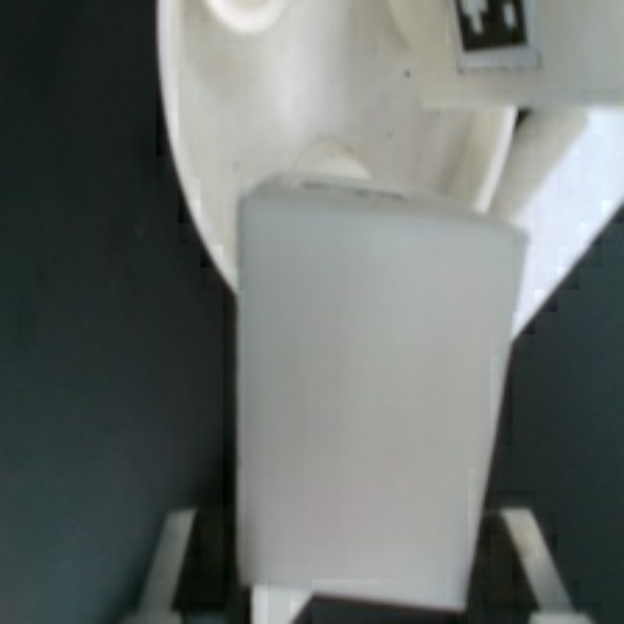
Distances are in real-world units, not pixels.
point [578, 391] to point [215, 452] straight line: 15 cm
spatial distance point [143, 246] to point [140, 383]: 3 cm
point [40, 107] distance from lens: 14 cm
